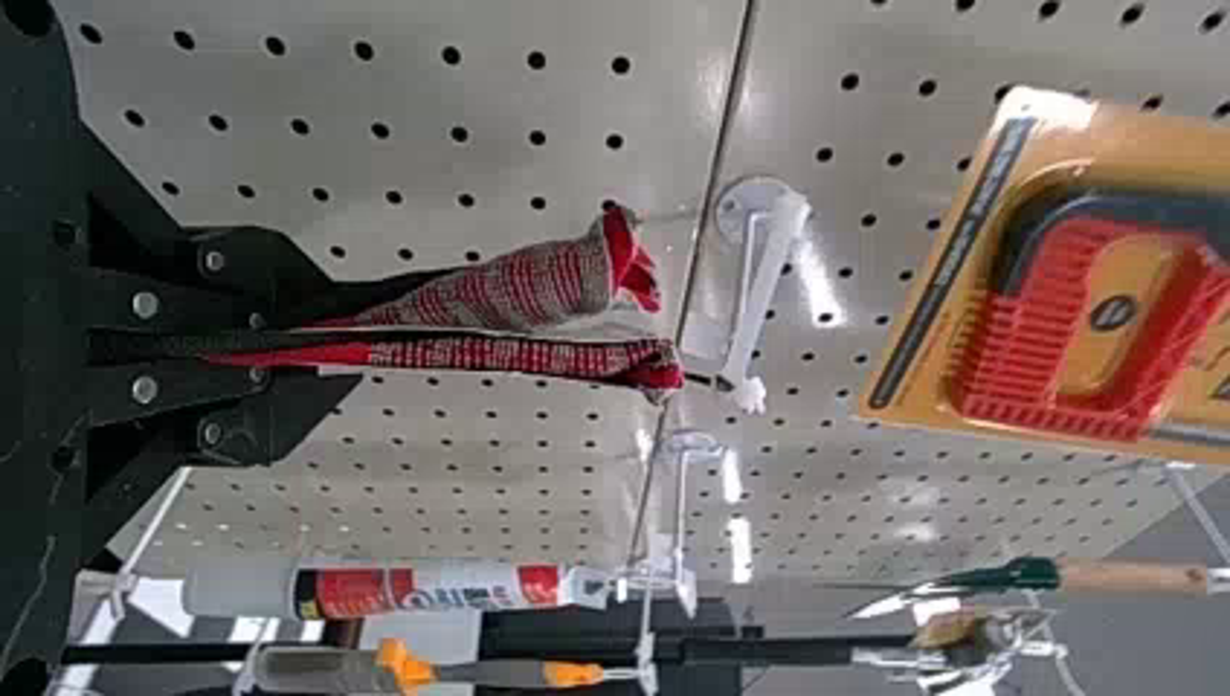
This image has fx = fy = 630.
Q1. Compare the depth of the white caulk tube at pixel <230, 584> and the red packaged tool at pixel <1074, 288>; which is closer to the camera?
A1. red packaged tool

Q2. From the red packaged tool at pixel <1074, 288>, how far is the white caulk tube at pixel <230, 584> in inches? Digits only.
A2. 14.7

